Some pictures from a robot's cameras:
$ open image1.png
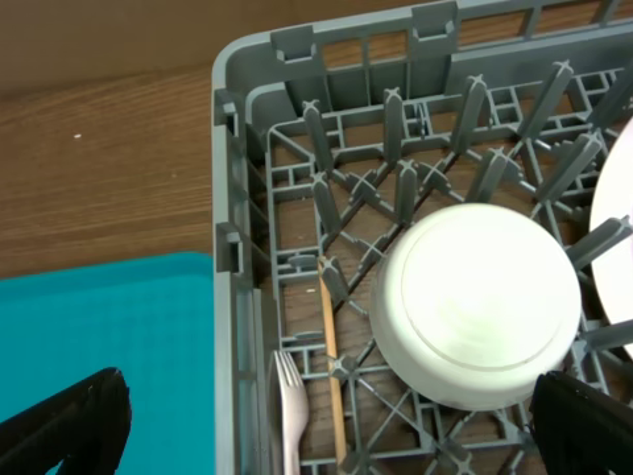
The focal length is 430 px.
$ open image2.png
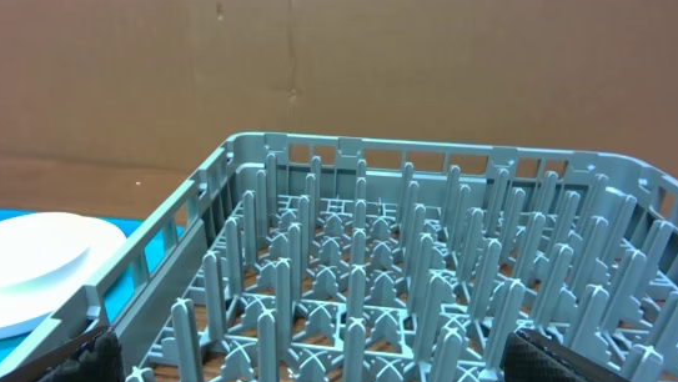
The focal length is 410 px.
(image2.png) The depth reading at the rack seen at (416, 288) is 35.5 cm.
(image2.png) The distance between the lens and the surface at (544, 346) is 8.3 cm.
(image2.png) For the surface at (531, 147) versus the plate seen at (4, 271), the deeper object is the surface at (531, 147).
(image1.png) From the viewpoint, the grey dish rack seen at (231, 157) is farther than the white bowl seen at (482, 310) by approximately 6.0 cm.
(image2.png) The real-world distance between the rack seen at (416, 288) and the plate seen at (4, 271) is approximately 34.4 cm.
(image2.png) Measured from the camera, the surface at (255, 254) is 40.5 cm away.
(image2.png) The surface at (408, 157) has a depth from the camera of 55.0 cm.
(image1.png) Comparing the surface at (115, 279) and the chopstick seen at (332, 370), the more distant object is the surface at (115, 279).
